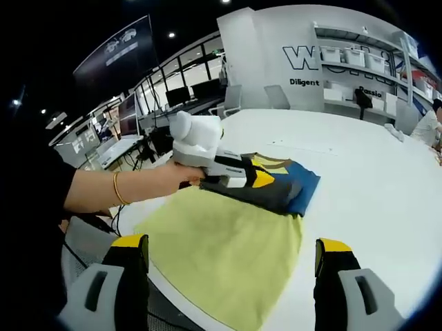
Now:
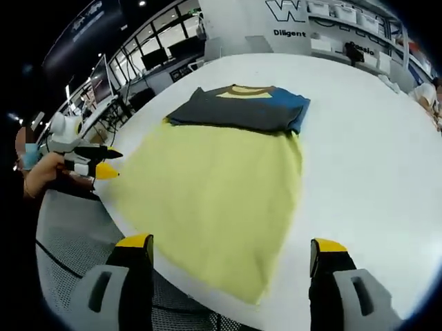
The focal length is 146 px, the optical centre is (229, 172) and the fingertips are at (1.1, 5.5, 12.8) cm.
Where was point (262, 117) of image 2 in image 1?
[276, 197]
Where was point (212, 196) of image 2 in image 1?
[228, 261]
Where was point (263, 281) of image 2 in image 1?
[259, 323]
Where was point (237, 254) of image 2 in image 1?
[242, 303]
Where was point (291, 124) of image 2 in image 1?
[299, 207]
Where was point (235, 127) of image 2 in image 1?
[252, 204]
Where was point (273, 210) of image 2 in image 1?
[275, 276]
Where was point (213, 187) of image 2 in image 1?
[229, 254]
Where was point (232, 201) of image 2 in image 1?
[244, 267]
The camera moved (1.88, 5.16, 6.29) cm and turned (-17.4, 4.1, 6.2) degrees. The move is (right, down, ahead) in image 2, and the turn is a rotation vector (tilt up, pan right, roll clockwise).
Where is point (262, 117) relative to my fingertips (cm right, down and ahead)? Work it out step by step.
Same point in image 1: (276, 197)
Lens distortion: too large to triangulate
Estimated depth: about 25.4 cm
Right of the camera: about 6.2 cm
Down from the camera: about -10.4 cm
From the fingertips = (right, down, depth) - fingertips = (6.2, -10.4, 25.4) - (1.1, 5.5, 12.8) = (5.1, -15.9, 12.6) cm
Between the fingers? no
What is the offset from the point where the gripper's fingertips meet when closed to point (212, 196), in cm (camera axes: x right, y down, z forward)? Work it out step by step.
Same point in image 1: (228, 261)
Lens distortion: too large to triangulate
Estimated depth: about 18.9 cm
Right of the camera = (x - centre x) * depth / focal length = (212 - 229) * 18.9 / 146 = -2.2 cm
Down from the camera = (y - centre y) * depth / focal length = (196 - 172) * 18.9 / 146 = 3.1 cm
From the fingertips = (right, down, depth) - fingertips = (-2.2, 3.1, 18.9) - (1.1, 5.5, 12.8) = (-3.3, -2.4, 6.1) cm
Between the fingers? no
